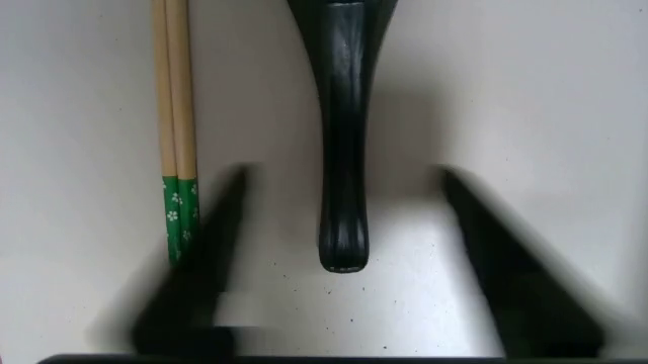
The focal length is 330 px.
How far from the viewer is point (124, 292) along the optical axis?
6.11 inches

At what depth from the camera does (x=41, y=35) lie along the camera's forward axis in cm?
12.6

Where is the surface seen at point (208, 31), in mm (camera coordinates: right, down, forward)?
(-44, -58, 126)

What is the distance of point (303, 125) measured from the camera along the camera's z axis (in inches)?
5.24

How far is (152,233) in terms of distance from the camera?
14.7 cm

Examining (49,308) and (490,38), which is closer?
(490,38)

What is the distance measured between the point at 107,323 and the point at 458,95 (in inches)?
7.45

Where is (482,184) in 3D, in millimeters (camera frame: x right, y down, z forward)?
(63, 1, 129)

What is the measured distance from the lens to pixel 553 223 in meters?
0.132

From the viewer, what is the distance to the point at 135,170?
140 mm

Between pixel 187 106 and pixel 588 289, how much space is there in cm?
18.2

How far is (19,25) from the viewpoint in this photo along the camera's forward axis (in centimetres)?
12.5

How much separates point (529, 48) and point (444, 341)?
4.91 inches

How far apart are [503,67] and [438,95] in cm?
2.5

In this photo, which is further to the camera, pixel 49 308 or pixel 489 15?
pixel 49 308

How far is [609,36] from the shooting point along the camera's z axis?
0.116 m

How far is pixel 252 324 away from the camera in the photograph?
14.9 cm

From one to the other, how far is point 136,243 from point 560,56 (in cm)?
18.8

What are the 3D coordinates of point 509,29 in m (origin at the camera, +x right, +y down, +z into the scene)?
(0.067, -0.055, 0.118)

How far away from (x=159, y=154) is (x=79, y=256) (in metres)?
0.066
